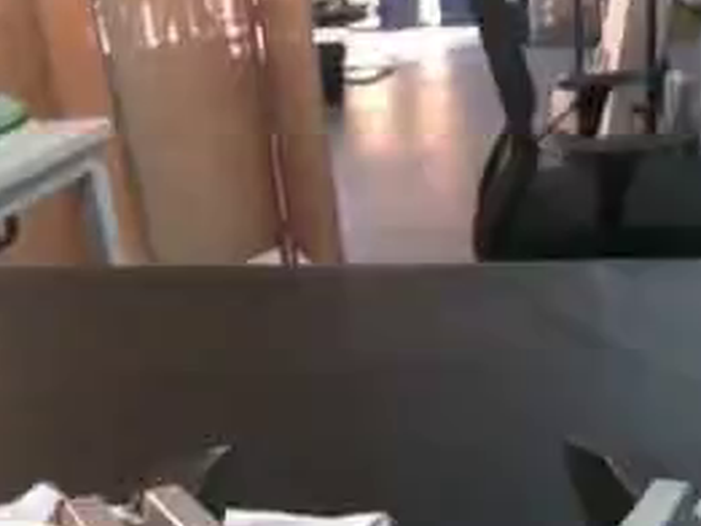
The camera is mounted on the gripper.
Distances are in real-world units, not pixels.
How much is the distance from point (296, 140) to point (151, 151)?
0.403 m.
Estimate the distance between the camera and point (414, 395).
0.476 m.
What depth would a depth sensor at the camera report for point (151, 151)?
2.419 m.
